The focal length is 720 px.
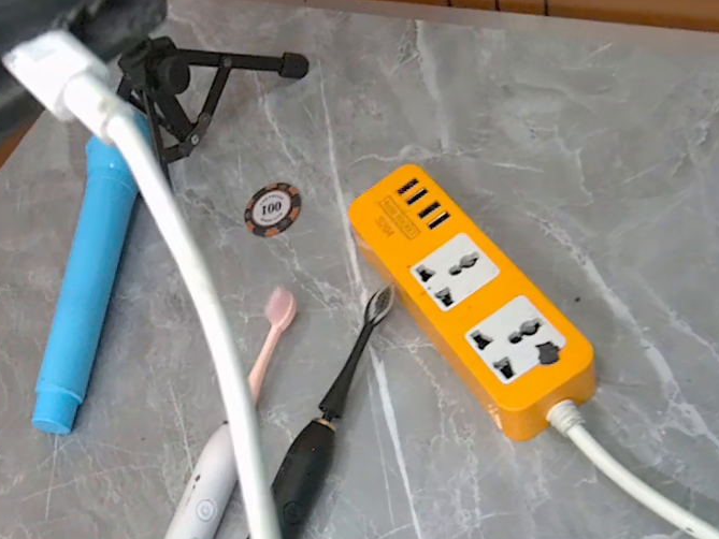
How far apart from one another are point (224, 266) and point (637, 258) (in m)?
0.242

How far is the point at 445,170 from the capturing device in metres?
0.471

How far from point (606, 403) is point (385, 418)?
106mm

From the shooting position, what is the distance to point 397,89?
1.716 ft

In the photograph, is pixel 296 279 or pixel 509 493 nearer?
pixel 509 493

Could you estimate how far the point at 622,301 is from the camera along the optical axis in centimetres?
39.2

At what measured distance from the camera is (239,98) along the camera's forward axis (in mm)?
567

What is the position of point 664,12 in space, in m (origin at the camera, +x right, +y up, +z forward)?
(0.180, 0.141, 0.510)

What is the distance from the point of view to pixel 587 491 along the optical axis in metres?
0.342

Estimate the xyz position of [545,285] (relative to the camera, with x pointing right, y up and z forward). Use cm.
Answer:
(9.5, -1.1, 40.9)

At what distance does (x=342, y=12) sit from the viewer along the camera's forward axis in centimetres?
58.6

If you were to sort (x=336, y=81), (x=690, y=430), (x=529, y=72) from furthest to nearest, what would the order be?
(x=336, y=81), (x=529, y=72), (x=690, y=430)

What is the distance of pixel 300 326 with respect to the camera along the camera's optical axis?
43.5 cm

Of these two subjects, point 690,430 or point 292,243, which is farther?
point 292,243

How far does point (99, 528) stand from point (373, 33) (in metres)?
0.375

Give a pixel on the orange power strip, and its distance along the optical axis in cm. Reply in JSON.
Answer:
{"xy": [475, 292], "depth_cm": 38.1}

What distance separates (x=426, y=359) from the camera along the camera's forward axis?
15.81 inches

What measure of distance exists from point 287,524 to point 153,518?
9.2cm

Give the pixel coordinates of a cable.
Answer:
(234, 384)
